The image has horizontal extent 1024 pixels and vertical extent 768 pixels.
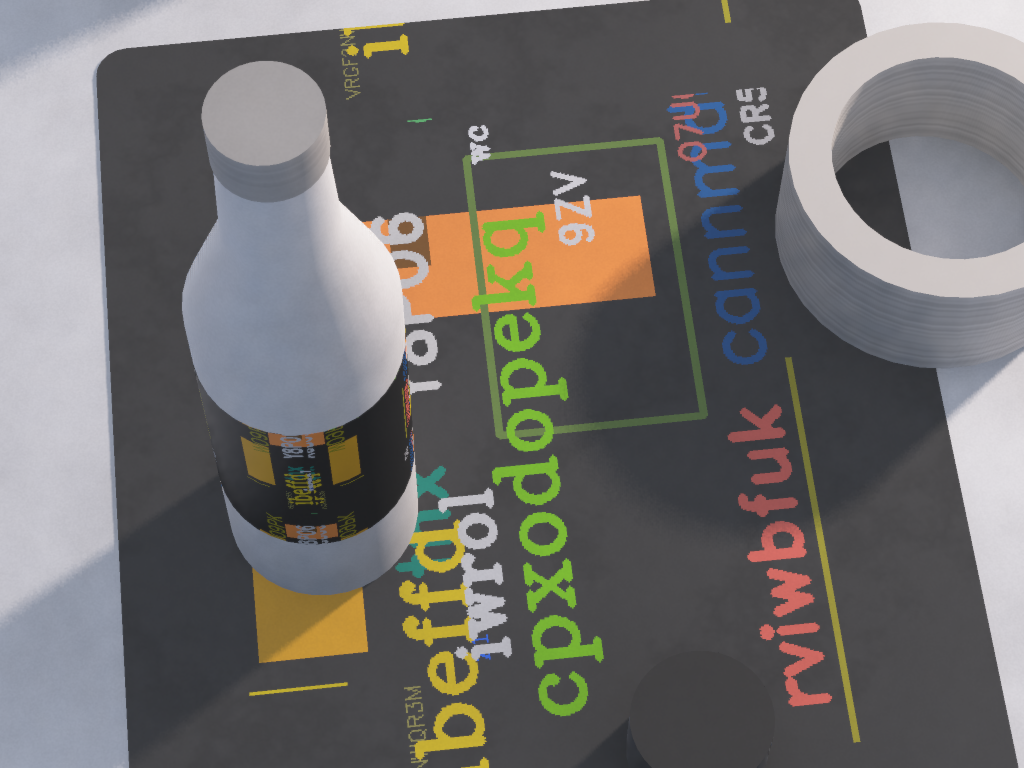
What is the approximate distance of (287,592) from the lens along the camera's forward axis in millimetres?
829

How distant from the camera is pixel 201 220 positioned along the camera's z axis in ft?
2.923

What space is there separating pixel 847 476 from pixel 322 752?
0.622ft

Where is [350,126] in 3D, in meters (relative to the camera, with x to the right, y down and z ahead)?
(-0.055, -0.088, 0.908)

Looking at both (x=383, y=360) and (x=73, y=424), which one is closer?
(x=383, y=360)

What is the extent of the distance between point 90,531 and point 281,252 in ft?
0.674

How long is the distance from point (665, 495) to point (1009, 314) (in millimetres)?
123

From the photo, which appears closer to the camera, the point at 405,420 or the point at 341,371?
the point at 341,371

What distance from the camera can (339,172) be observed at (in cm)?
89.9

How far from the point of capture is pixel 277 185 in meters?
0.639

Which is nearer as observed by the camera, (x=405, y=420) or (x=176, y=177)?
(x=405, y=420)

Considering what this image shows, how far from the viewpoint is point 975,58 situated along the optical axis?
863mm

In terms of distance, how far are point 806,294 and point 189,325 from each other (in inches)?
9.53

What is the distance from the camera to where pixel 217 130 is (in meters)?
0.634

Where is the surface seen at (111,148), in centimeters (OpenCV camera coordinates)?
(-13.7, -8.0, 90.4)

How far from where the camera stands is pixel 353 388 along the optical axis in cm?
71.3

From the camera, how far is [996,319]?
839 millimetres
